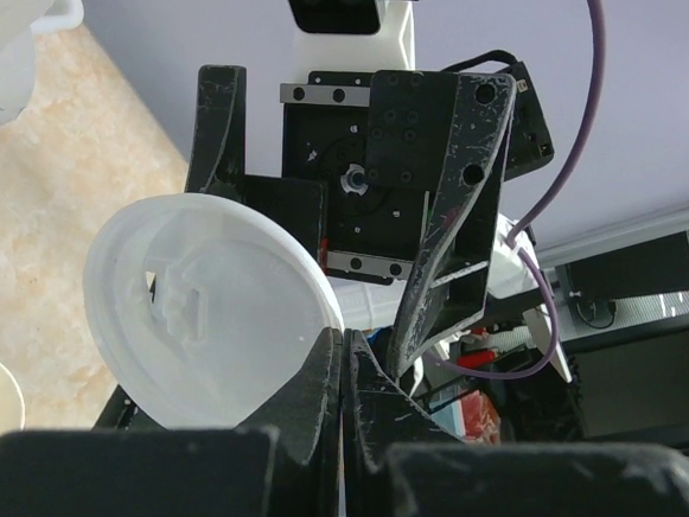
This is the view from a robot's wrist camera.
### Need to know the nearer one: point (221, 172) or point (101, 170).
point (221, 172)

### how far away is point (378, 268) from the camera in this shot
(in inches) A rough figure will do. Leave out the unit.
10

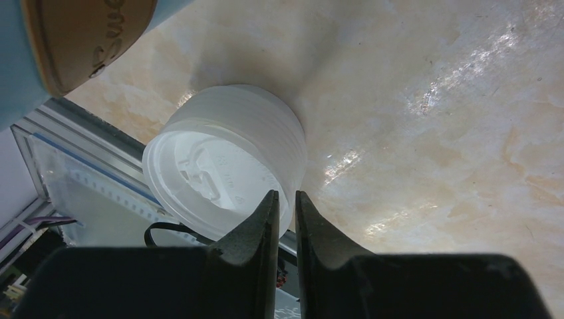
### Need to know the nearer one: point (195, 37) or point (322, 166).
point (195, 37)

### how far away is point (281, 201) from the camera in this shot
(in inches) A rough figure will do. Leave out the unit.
6

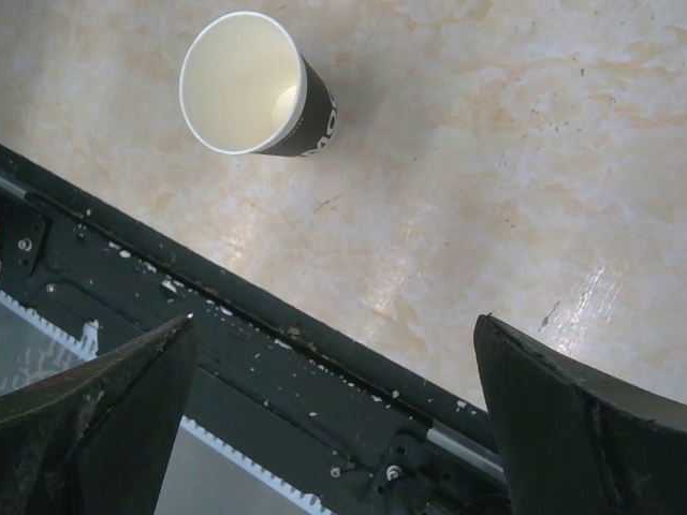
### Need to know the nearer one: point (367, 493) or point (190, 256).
point (367, 493)

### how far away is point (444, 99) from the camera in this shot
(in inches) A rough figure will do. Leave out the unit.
14

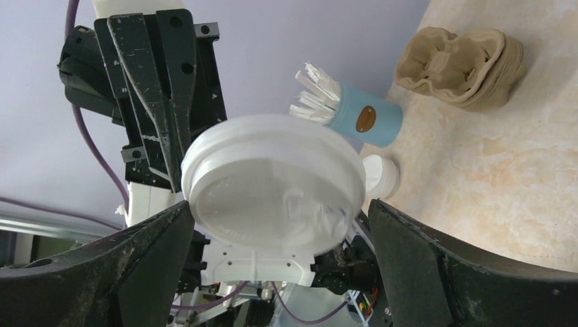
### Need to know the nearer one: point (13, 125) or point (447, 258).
point (447, 258)

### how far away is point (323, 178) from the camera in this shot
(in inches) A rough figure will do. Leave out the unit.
5

